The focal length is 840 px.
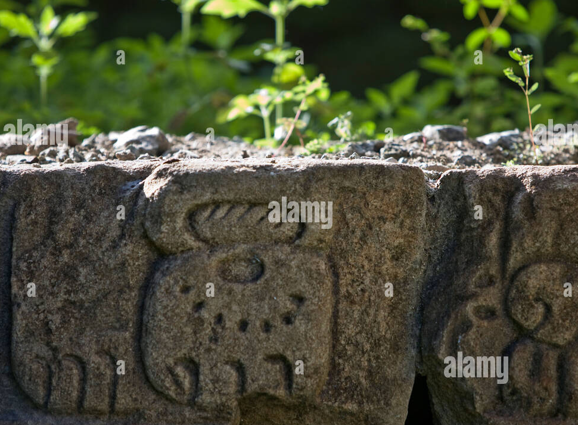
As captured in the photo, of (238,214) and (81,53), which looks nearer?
(238,214)

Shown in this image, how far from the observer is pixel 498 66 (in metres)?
4.17

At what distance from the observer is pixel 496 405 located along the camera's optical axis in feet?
6.80

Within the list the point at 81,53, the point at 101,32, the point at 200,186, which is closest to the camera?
the point at 200,186

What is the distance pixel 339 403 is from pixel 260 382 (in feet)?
0.69

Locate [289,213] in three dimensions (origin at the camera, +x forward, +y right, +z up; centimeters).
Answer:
(204, 0, 0)

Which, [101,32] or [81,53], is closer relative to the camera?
[81,53]

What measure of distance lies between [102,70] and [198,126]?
4.11 ft

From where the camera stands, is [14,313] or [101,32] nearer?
[14,313]

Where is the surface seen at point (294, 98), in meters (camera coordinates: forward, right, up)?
(3.05, 0.02, 0.41)

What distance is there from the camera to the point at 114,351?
6.75 ft

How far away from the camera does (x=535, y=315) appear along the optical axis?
6.68ft

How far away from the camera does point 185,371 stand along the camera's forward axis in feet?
6.71

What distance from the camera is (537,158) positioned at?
2.69m

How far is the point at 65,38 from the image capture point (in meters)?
6.51

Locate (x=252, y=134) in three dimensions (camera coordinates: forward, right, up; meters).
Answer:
(3.94, -0.17, 0.36)

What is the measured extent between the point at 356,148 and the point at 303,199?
2.47 feet

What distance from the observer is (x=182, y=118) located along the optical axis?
14.5ft

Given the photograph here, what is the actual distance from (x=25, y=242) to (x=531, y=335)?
1.27 m

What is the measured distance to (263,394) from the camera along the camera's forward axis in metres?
2.06

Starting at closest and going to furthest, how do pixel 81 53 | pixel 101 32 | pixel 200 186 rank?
pixel 200 186, pixel 81 53, pixel 101 32

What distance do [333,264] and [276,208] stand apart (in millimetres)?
200

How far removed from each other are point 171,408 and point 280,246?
49 centimetres
